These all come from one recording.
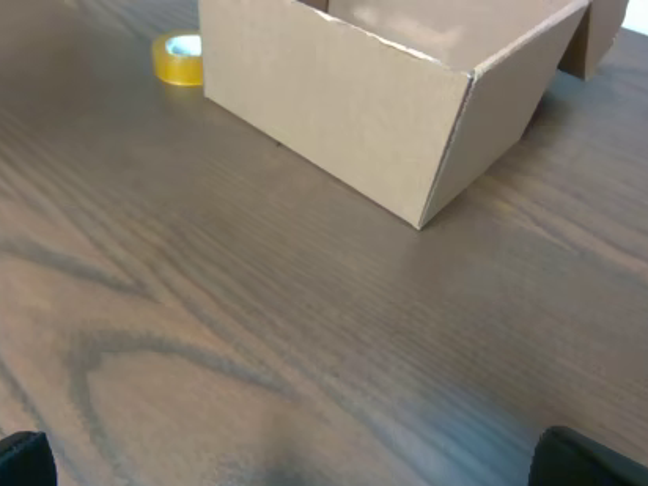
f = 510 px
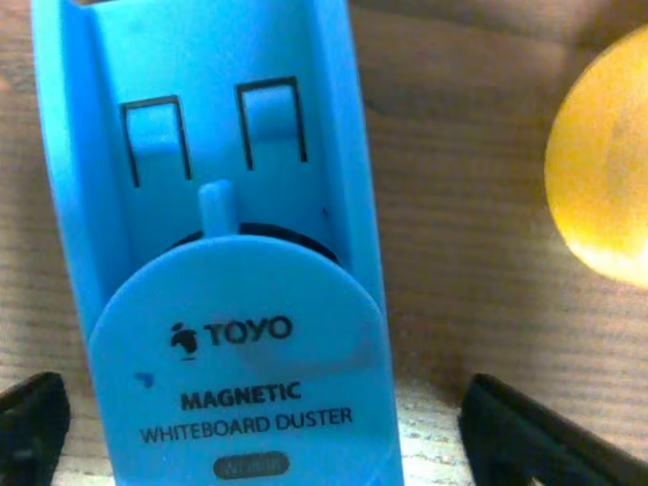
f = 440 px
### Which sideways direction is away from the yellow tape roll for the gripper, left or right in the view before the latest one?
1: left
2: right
2

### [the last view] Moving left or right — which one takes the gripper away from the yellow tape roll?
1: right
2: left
2

